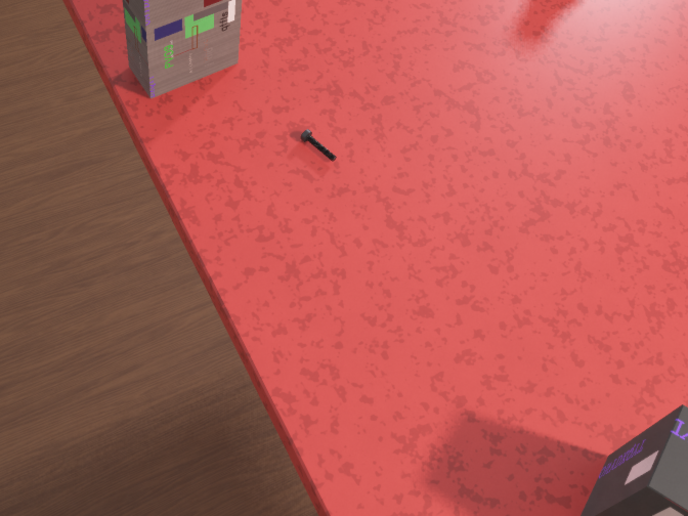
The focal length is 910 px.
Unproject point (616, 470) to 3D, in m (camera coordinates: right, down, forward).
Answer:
(0.197, 0.153, 0.654)

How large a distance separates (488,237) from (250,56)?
27.5 centimetres

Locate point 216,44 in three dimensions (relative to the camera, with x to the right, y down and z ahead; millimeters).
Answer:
(-111, -186, 789)

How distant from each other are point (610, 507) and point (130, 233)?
1.297m

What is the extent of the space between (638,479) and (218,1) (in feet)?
1.594

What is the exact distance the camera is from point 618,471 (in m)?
0.648

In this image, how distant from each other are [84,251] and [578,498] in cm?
124.6

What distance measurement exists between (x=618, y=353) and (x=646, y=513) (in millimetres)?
179

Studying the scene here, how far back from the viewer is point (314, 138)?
0.795m

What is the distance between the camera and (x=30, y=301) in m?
1.655

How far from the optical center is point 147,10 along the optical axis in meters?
0.703

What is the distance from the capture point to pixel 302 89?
828 mm

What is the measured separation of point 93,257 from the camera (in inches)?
67.49

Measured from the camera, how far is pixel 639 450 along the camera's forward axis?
2.062 ft

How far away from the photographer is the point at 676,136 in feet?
2.841

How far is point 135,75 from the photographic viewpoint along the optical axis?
805mm

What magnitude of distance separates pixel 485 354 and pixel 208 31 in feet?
1.167

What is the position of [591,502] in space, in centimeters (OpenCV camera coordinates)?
(18.3, 18.1, 67.0)
